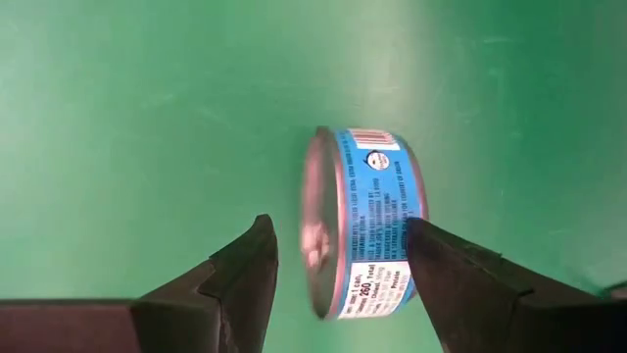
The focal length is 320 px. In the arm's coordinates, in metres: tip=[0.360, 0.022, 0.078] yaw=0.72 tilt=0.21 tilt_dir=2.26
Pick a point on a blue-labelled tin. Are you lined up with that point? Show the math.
Blue-labelled tin: pixel (362, 221)
Where the gripper would land: (347, 231)
Offset right in the image ~ 0.003 m
Offset up in the image ~ 0.007 m
Image right, in the arm's axes = (cos(yaw), sin(yaw)) = (cos(0.72), sin(0.72)) = (0.752, 0.659)
Image up, in the arm's axes = (-sin(yaw), cos(yaw)) = (-0.659, 0.752)
Move = offset right * image right + offset up * image up = 0.003 * (0.752, 0.659) + 0.007 * (-0.659, 0.752) = (-0.002, 0.007) m
Target = tip + move = (0.360, 0.022) + (-0.002, 0.007) = (0.358, 0.029) m
Distance to move = sqrt((-0.002)**2 + 0.007**2) = 0.007 m
Lined up (within 0.02 m)? 0.007 < 0.02, so yes
